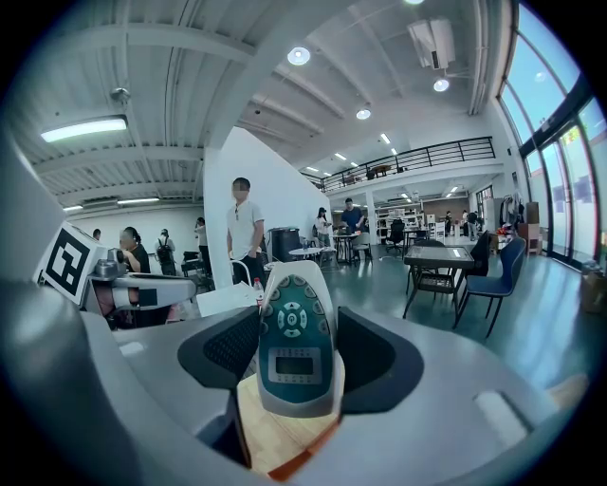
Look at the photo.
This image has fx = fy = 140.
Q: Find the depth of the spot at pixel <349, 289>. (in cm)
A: 210
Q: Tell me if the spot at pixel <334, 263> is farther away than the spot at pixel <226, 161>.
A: yes
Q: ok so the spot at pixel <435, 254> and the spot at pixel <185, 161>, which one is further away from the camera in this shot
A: spot at pixel <185, 161>
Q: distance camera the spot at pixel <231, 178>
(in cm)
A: 209
